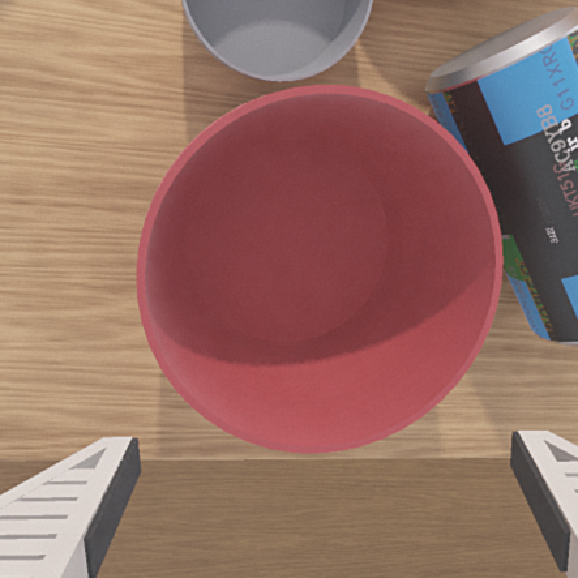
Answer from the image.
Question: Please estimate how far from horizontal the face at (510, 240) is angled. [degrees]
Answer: Approximately 74 degrees.

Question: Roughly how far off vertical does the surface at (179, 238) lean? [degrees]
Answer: Approximately 26 degrees.

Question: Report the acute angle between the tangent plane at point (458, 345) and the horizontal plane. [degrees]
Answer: Approximately 88 degrees.

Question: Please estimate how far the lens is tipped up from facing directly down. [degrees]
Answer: Approximately 16 degrees.

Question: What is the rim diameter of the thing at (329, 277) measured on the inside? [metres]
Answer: Approximately 0.119 metres.

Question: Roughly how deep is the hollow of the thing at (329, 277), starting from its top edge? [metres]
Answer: Approximately 0.071 metres.

